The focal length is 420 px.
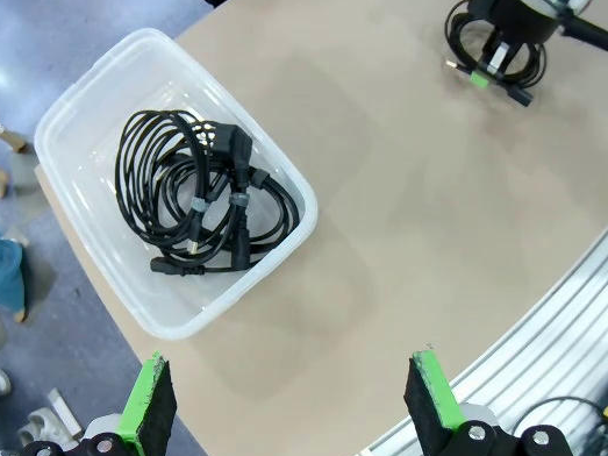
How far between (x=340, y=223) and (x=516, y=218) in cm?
21.6

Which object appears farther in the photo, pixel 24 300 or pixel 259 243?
pixel 24 300

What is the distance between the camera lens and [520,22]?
33.5 cm

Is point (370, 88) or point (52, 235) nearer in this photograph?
point (370, 88)

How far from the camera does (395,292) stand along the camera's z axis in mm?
467

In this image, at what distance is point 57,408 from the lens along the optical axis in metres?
1.34

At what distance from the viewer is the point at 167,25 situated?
5.455 ft

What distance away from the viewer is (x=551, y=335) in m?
0.57

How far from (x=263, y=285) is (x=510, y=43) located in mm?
390

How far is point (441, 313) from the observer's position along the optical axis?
0.46 meters

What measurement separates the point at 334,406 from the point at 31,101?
202.1 centimetres

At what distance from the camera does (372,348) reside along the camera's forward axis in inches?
18.00

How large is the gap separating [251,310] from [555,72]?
1.712ft

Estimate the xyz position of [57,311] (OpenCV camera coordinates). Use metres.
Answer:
(-0.971, 0.316, 1.448)

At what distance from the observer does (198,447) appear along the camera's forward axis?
1.29m

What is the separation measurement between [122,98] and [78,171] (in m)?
0.11

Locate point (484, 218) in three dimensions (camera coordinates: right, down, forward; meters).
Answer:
(0.213, -0.014, 0.471)

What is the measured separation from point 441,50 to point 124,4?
5.969ft

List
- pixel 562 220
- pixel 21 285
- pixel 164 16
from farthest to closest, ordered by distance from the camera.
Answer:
pixel 164 16 > pixel 21 285 > pixel 562 220

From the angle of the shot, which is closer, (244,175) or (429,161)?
(244,175)

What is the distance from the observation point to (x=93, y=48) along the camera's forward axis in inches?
67.01

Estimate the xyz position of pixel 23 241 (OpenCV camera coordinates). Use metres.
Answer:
(-1.196, 0.039, 1.534)

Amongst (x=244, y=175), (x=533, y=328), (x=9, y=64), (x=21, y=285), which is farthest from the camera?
(x=9, y=64)
